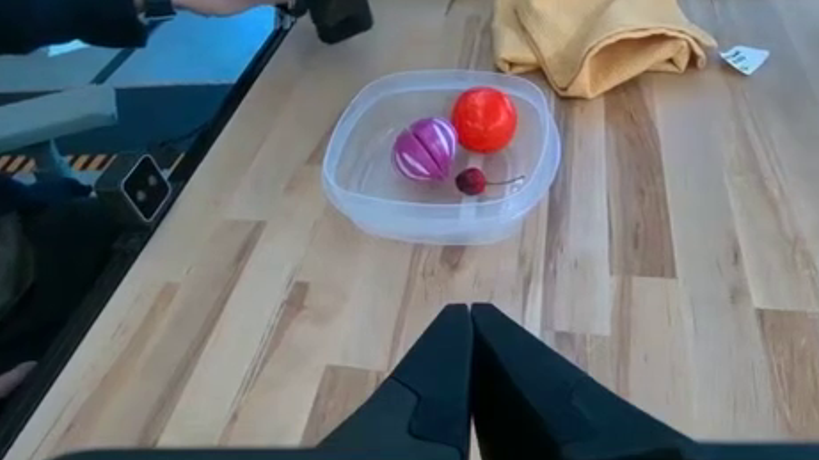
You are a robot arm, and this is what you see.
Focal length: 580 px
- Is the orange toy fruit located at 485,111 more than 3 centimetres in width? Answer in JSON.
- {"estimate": true}
